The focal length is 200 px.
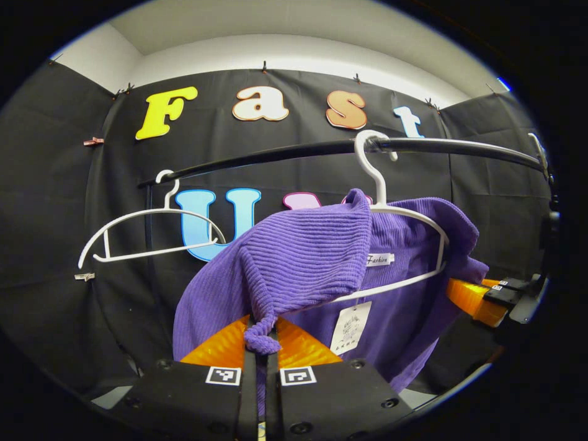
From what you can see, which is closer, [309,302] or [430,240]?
[309,302]

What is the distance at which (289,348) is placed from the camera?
3.47 inches

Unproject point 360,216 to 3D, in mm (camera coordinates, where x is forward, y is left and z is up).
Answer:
(143, -50, 4)

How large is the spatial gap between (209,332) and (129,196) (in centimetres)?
88.4

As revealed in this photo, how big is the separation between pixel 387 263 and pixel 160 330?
3.461 ft

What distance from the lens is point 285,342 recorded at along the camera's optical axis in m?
0.096

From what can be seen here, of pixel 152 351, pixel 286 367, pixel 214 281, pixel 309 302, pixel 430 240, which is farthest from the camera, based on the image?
pixel 152 351

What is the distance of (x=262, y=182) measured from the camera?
2.484 feet

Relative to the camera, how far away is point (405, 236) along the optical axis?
244 mm

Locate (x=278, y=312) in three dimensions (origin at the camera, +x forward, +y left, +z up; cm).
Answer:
(11.2, 0.8, -6.5)

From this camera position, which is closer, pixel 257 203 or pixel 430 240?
pixel 430 240

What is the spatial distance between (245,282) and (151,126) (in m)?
1.010

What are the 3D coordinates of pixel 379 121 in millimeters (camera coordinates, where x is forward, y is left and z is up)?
(829, -461, 559)

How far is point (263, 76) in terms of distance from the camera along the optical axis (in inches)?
30.61

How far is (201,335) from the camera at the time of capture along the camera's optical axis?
0.123m

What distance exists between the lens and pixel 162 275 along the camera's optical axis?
714 mm

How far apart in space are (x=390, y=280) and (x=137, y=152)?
105.7 centimetres

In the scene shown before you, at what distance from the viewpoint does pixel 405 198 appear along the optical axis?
81.0cm

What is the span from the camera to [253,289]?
11.8cm

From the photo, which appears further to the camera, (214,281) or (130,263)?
(130,263)

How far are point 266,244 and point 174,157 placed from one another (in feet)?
2.687

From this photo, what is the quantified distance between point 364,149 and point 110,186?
1.043 metres

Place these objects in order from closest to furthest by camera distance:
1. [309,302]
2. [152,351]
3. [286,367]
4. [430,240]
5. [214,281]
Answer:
[286,367]
[309,302]
[214,281]
[430,240]
[152,351]
